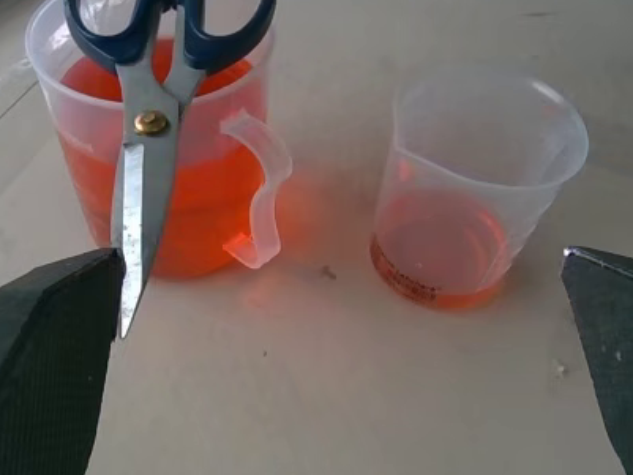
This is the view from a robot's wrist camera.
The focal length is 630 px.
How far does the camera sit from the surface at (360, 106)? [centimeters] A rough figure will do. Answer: 35 centimeters
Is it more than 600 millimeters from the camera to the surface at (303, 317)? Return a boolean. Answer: False
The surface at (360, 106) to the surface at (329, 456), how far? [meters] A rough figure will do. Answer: 0.20 meters
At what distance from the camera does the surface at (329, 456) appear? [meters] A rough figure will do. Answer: 0.22 meters
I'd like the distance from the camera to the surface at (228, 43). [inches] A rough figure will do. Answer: 7 inches
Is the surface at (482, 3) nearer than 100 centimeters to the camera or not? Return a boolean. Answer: True
